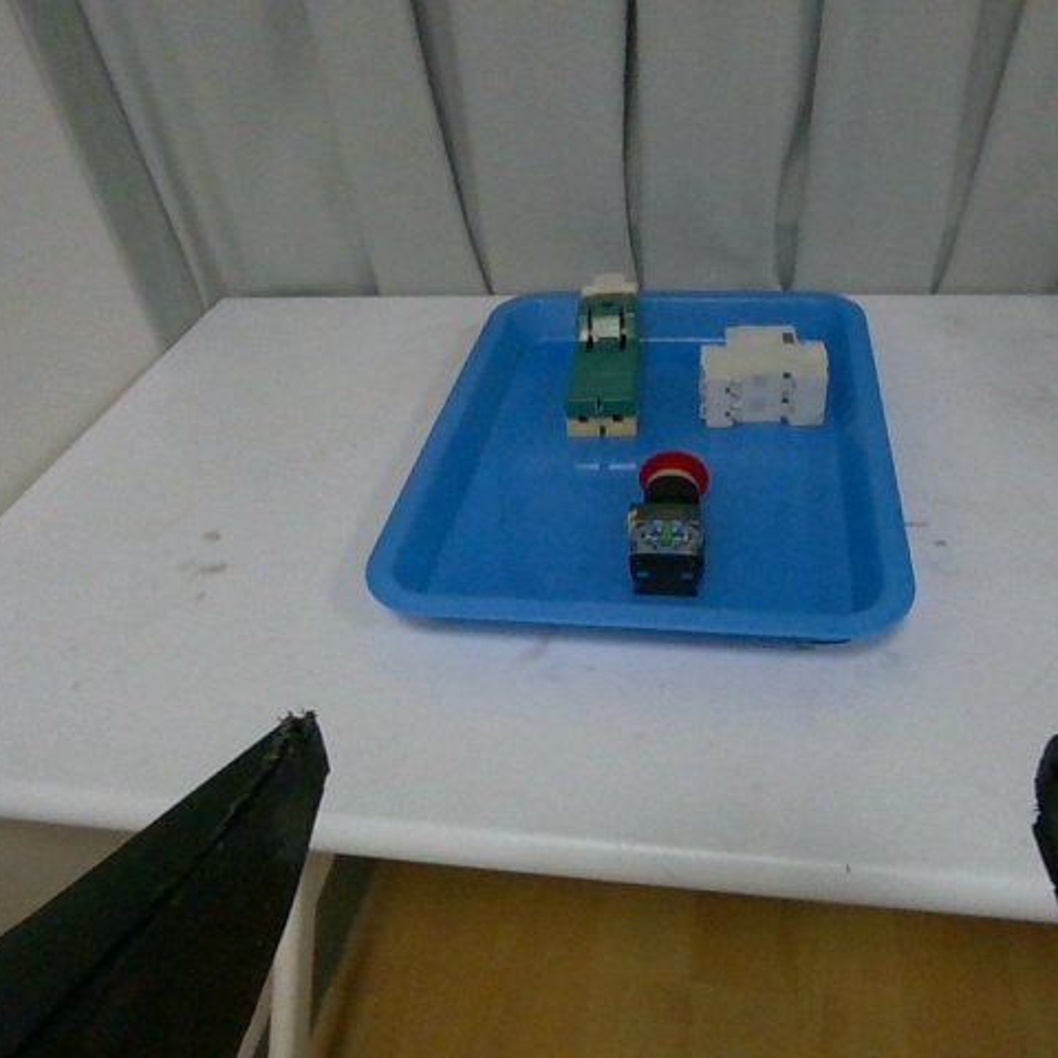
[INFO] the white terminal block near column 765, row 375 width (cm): 8
